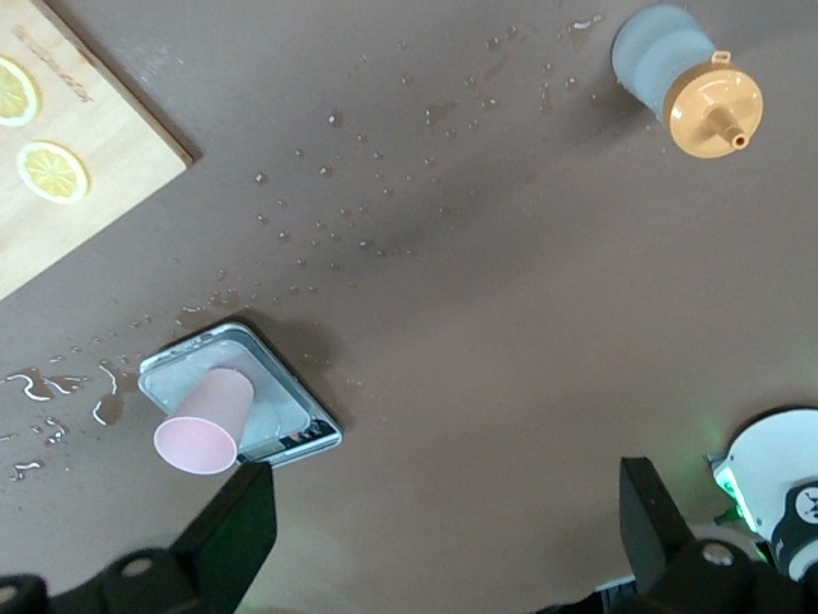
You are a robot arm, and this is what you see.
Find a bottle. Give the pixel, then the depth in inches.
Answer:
<685, 82>, 13.2 inches
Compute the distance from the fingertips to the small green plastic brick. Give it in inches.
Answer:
Not in view.
